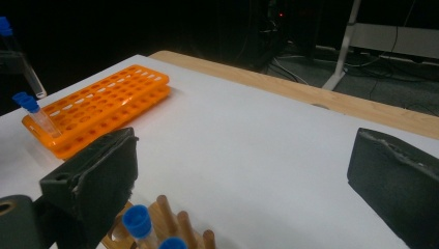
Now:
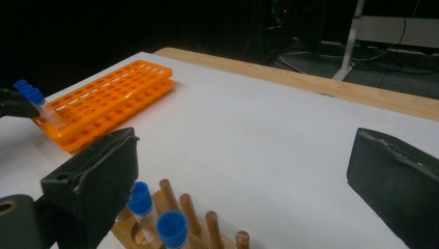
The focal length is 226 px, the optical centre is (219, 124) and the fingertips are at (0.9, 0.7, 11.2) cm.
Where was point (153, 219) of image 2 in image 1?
[152, 240]
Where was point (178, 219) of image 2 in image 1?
[178, 245]
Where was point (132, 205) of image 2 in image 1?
[131, 229]
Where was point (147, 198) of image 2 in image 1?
[147, 222]
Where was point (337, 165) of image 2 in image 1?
[334, 174]
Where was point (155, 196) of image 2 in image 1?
[152, 209]
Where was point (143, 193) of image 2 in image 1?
[143, 217]
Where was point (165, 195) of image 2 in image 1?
[162, 212]
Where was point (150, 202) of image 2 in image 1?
[150, 226]
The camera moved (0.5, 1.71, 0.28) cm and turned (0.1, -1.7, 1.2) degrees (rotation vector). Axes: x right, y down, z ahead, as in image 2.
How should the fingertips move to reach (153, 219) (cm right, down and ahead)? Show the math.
Same point in image 1: (152, 240)
Lens distortion: small
Corrected for the turn = (152, 240) rotated by (-0.1, 1.7, -1.2) degrees = (162, 241)
Parallax in y = 241 - 219 = 22 px
Pixels from centre = 241 - 124 = 117 px
Depth = (focal length × move down - pixels from centre × move ahead) / parallax = (226 × 1.71 - 117 × 0.28) / 22 = (386.46 - 32.76) / 22 = 353.7 / 22 = 16.1 cm
Right of the camera = (x - centre x) × depth / focal length = (153 - 219) × 16.1 / 226 = -4.7 cm
Down from the camera = (y - centre y) × depth / focal length = (219 - 124) × 16.1 / 226 = 6.8 cm
Offset = (right, down, depth) - fingertips = (-4.7, 6.8, 16.1) - (0.9, 0.7, 11.2) = (-5.6, 6.1, 4.9) cm
Between the fingers? no
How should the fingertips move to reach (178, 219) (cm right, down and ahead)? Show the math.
Same point in image 1: (178, 245)
Lens distortion: small
Corrected for the turn = (178, 245) rotated by (-0.1, 1.7, -1.2) degrees = (187, 246)
Parallax in y = 246 - 219 = 27 px
Pixels from centre = 246 - 124 = 122 px
Depth = (focal length × move down - pixels from centre × move ahead) / parallax = (226 × 1.71 - 122 × 0.28) / 27 = (386.46 - 34.16) / 27 = 352.3 / 27 = 13.0 cm
Right of the camera = (x - centre x) × depth / focal length = (178 - 219) × 13.0 / 226 = -2.4 cm
Down from the camera = (y - centre y) × depth / focal length = (219 - 124) × 13.0 / 226 = 5.5 cm
Offset = (right, down, depth) - fingertips = (-2.4, 5.5, 13.0) - (0.9, 0.7, 11.2) = (-3.3, 4.8, 1.8) cm
Between the fingers? no
